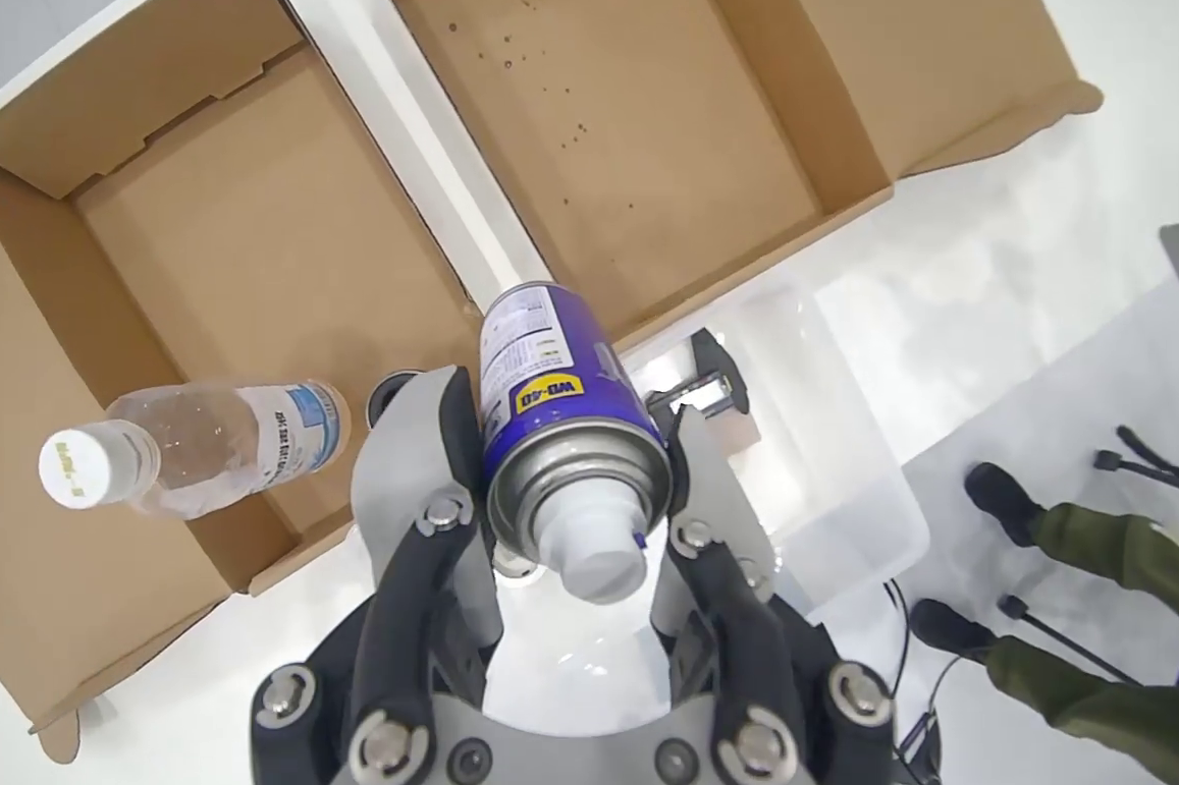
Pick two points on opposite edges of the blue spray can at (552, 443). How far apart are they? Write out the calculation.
Physical size ≈ 4.1 cm
Edge pixels: (484, 448), (660, 436)
Apparent size = √((660 - 484)² + (448 - 436)²) = 176 px
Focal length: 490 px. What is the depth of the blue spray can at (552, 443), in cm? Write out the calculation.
Distance from the camera = focal length × physical size / apparent size = 490 × 4.1 / 176 = 11.4 cm
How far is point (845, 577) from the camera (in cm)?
30.4
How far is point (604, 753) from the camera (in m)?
0.06
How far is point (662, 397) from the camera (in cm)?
34.9
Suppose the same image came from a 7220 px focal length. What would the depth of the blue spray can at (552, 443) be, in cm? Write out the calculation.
Distance from the camera = focal length × physical size / apparent size = 7220 × 4.1 / 176 = 168.2 cm
